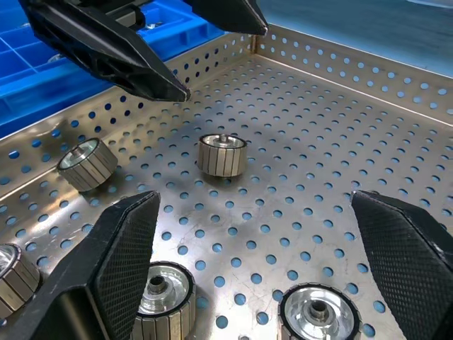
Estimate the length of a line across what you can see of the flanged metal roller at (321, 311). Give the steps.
Physical span: about 3.5 cm
Edges: (278, 311), (358, 311)
Span in pixels = 358 - 278 = 80 px
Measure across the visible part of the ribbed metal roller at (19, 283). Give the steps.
Physical span: about 3.0 cm
Edges: (19, 248), (19, 307)
Span in pixels = 307 - 248 = 59 px
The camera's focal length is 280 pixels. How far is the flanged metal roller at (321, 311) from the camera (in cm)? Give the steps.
Distance from the camera = focal length * physical span / span in pixels = 280 * 3.5 / 80 = 12.2 cm
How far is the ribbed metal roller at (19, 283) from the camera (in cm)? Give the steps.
Distance from the camera = focal length * physical span / span in pixels = 280 * 3.0 / 59 = 14.2 cm
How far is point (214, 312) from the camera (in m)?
0.15
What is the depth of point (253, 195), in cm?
20.2
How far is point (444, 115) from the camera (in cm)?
25.6
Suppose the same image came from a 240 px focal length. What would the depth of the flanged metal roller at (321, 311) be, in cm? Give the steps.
Distance from the camera = focal length * physical span / span in pixels = 240 * 3.5 / 80 = 10.5 cm
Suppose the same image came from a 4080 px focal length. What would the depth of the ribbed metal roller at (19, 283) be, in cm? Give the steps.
Distance from the camera = focal length * physical span / span in pixels = 4080 * 3.0 / 59 = 207.5 cm
